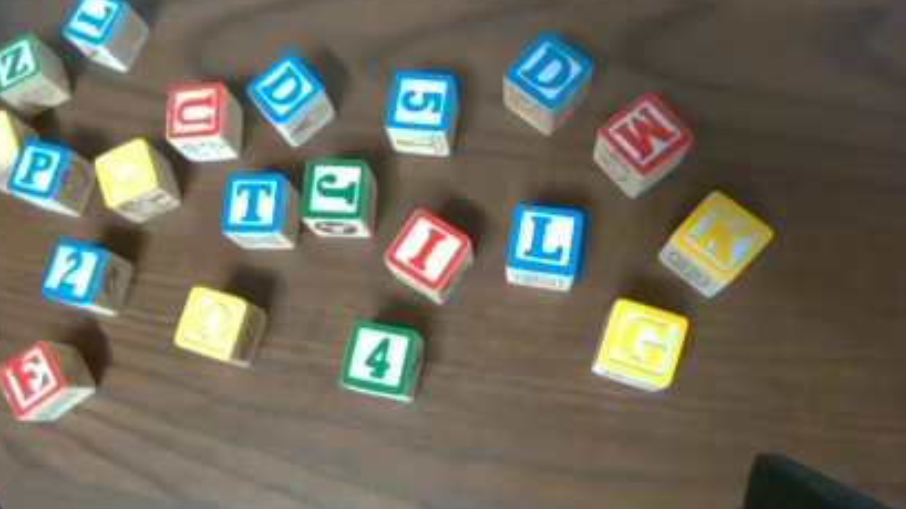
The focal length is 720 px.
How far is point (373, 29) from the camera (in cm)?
39.5
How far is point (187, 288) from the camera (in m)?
0.381
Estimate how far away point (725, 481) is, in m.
0.307
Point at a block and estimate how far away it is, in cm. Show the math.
Location: (712, 246)
Edge pixels: (685, 277), (744, 211)
Span in the image = sqrt((744 - 685)^2 + (277 - 211)^2) = 89 px
Actual span: about 3.7 cm
Depth = focal length * actual span / span in the image = 720 * 3.7 / 89 = 29.9 cm
